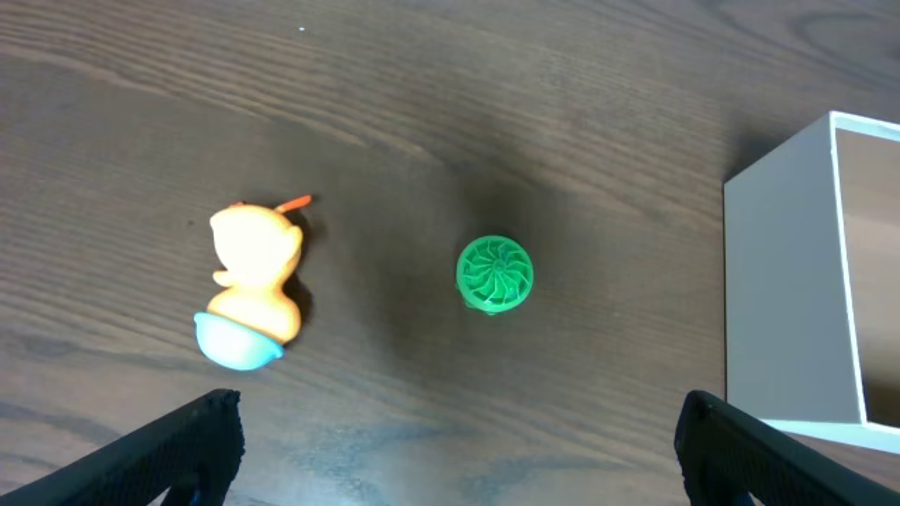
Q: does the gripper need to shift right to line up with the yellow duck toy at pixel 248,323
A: No.
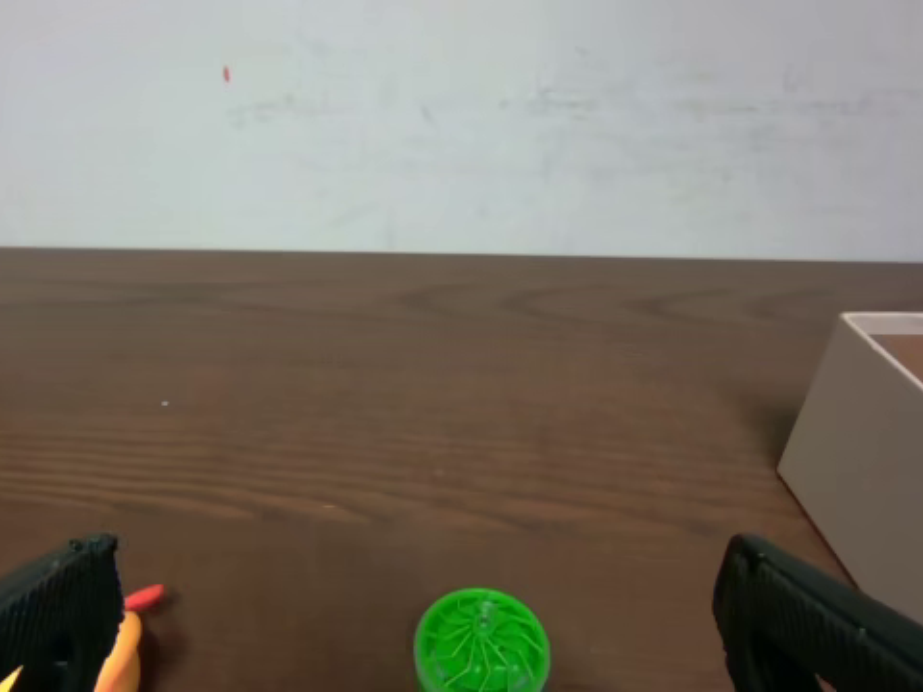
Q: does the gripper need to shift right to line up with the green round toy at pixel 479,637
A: Yes.
